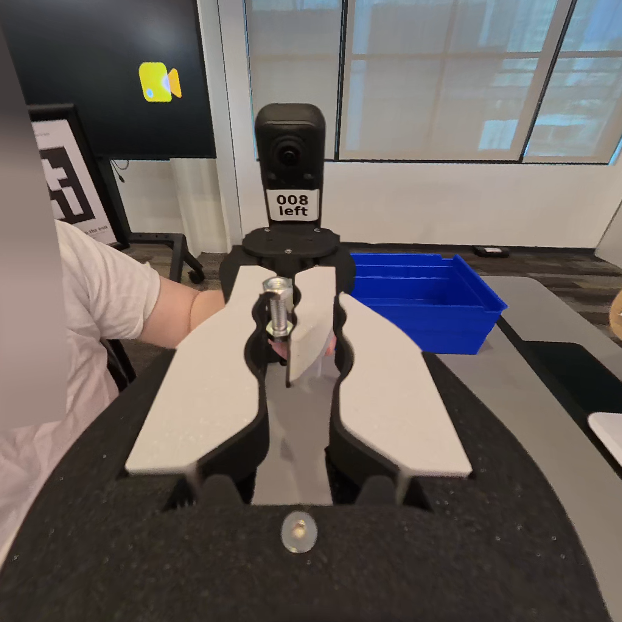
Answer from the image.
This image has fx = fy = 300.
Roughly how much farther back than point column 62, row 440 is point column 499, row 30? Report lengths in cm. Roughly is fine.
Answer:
198
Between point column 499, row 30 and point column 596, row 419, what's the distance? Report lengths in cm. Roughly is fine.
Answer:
302
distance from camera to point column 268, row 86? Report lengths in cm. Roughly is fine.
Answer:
249
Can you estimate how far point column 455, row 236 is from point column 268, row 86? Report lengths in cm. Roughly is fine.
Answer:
208
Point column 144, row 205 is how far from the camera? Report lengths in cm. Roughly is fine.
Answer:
287
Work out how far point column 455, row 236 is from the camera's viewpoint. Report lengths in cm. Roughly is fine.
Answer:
296
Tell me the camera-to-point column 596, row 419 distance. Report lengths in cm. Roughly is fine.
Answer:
41
